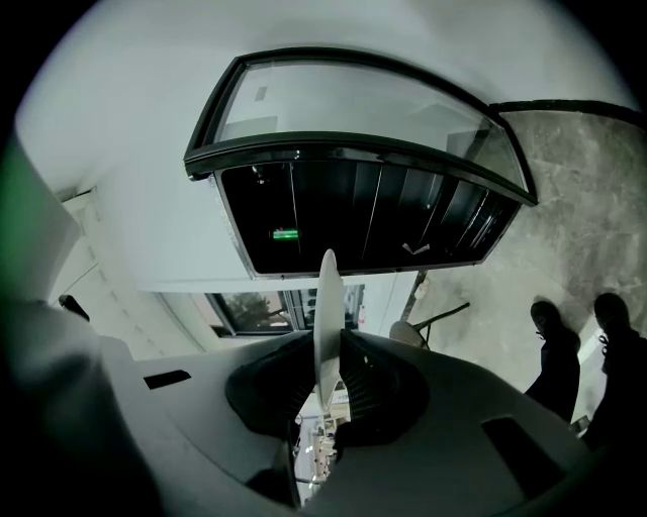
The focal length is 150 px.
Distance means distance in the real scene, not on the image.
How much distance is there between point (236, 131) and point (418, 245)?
24.21 inches

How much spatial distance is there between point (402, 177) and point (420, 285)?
0.82 m

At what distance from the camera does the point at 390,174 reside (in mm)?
547

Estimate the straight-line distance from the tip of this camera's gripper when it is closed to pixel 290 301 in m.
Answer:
1.38

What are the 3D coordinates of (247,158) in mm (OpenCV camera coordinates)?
(-133, -156, 202)

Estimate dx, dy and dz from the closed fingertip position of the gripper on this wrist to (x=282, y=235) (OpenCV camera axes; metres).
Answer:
(-0.162, -0.122, 0.417)

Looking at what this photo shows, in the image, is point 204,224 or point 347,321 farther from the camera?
point 347,321

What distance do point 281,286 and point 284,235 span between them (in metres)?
0.50

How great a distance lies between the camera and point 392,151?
8.23 inches

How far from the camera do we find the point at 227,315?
1443mm

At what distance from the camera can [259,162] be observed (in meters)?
0.22

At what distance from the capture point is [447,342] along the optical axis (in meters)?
0.78

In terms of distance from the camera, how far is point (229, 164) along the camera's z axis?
0.21 metres

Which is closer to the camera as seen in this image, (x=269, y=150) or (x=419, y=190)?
(x=269, y=150)

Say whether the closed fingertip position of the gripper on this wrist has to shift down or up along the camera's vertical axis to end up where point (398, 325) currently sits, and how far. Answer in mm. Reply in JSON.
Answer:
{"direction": "down", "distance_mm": 330}

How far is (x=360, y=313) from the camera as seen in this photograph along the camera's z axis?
4.757ft

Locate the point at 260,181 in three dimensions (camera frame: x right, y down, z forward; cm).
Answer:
(-16.6, -17.6, 32.3)

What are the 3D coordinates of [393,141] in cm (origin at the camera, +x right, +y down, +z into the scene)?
(9.9, -17.7, 19.7)

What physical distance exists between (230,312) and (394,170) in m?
1.89

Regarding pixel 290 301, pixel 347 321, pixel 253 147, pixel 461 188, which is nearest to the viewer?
pixel 253 147

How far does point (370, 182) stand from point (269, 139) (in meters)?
0.46

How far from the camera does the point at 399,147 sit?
0.20 m

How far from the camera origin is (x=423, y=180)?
0.57m

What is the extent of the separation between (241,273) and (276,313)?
2.735 ft

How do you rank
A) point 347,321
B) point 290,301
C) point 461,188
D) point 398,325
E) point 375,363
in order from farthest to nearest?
point 347,321
point 290,301
point 398,325
point 461,188
point 375,363

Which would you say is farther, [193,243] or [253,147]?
[193,243]

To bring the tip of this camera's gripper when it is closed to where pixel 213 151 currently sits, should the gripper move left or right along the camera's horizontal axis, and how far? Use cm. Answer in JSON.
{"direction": "left", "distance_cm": 17.2}
